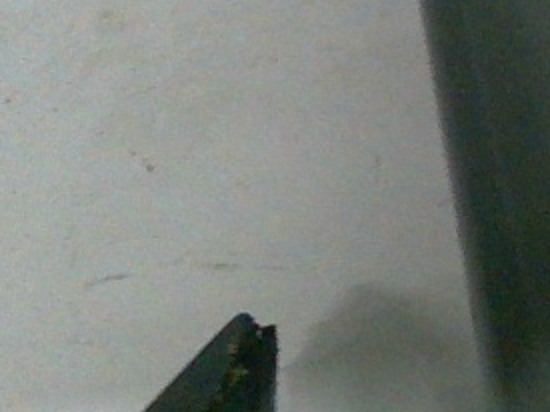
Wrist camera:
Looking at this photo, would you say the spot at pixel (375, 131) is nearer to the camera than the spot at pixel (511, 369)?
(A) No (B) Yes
A
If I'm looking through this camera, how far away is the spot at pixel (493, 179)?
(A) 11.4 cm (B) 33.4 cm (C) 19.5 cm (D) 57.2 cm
A
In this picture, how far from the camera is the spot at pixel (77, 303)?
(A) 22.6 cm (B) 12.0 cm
B
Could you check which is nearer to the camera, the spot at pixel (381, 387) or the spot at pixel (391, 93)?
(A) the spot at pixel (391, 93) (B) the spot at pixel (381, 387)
B
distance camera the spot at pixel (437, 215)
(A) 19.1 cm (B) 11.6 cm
B
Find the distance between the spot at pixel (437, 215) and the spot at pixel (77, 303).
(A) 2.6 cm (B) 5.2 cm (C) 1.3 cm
B
